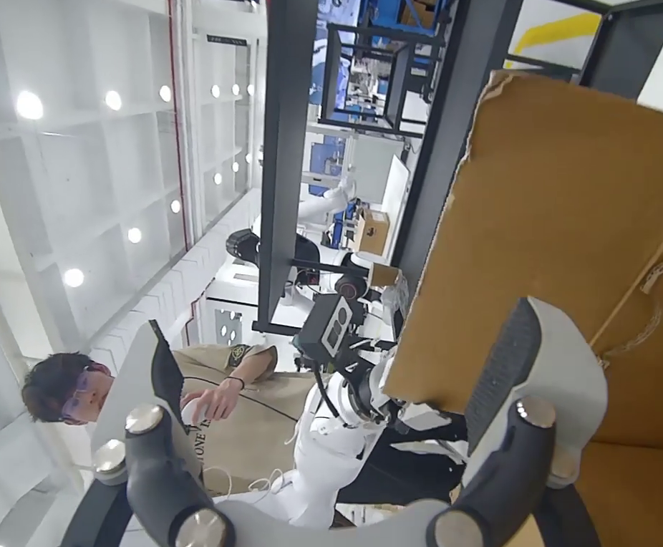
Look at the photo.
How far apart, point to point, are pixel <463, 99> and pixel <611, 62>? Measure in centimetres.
~44.6 centimetres
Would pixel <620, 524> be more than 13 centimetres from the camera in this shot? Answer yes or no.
yes
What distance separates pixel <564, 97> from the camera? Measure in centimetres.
~16.0 centimetres
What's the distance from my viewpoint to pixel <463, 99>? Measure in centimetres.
~59.0 centimetres
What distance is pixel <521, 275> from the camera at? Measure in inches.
~7.9 inches
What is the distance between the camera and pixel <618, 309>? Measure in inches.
~7.8 inches
